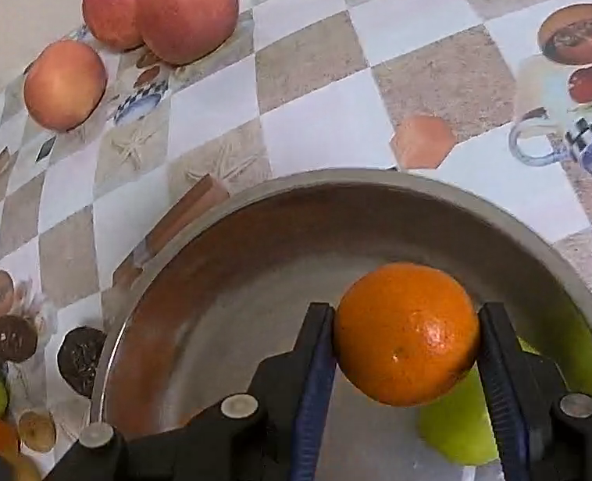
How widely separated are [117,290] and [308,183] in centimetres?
14.7

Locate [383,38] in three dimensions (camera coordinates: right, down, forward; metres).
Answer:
(0.046, -0.112, 0.246)

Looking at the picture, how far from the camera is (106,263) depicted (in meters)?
0.288

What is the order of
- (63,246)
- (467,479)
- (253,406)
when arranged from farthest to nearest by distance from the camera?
1. (63,246)
2. (467,479)
3. (253,406)

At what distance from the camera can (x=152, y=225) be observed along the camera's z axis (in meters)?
0.276

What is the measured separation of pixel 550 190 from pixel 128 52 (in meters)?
0.355

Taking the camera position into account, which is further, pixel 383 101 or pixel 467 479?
pixel 383 101

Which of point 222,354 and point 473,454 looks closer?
point 473,454

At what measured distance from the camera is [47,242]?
32.3cm

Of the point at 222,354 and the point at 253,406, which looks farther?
the point at 222,354

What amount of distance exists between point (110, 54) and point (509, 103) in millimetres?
350

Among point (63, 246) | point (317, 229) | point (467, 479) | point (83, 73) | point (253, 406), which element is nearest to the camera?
point (253, 406)

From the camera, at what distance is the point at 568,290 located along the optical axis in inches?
5.68

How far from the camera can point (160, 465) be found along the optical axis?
0.253ft

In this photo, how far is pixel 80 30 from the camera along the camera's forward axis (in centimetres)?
44.1

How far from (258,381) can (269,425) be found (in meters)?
0.014

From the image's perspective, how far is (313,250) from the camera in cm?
22.2

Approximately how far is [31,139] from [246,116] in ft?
0.869

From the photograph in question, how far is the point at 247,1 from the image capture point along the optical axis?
335 mm

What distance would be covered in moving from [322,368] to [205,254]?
5.23 inches

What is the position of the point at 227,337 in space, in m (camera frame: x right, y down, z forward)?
(-0.035, 0.048, 0.233)

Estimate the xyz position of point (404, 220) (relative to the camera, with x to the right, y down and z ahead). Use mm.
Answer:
(44, -8, 194)

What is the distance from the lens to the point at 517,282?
167 mm
